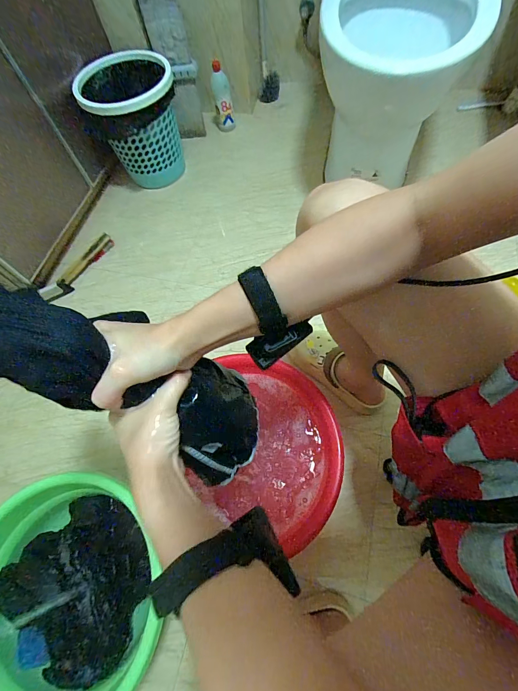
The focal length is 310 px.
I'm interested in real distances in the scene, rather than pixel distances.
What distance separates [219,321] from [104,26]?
1229mm

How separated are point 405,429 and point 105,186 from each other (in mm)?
1084

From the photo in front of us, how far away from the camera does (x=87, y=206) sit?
0.964 m

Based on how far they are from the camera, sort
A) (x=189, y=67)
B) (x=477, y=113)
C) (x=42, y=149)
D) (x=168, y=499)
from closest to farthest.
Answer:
(x=168, y=499) < (x=42, y=149) < (x=189, y=67) < (x=477, y=113)

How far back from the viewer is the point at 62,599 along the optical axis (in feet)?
1.616

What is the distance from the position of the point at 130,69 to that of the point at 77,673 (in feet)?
4.411

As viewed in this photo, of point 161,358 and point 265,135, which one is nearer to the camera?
point 161,358

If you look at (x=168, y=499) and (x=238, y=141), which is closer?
(x=168, y=499)

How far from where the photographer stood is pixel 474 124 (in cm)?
105.1

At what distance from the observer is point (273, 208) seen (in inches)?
37.84

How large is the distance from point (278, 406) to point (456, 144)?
3.735 ft

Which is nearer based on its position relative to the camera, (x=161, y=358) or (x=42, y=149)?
(x=161, y=358)

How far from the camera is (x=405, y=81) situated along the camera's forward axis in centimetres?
60.2

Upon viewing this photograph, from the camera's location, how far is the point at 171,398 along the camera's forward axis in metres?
0.279

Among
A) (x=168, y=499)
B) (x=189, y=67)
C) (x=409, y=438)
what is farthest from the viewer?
(x=189, y=67)

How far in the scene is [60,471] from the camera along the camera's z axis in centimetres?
69.0

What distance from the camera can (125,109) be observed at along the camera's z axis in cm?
78.9

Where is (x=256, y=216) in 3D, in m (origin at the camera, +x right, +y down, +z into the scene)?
(-0.007, -0.400, 0.960)

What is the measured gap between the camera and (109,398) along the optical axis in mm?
251

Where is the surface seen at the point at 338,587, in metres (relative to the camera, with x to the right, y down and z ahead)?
(0.145, 0.442, 0.567)

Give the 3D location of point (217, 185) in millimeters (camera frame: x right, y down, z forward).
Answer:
(-141, -541, 1044)

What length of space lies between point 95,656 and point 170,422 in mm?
522

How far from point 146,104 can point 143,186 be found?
266mm
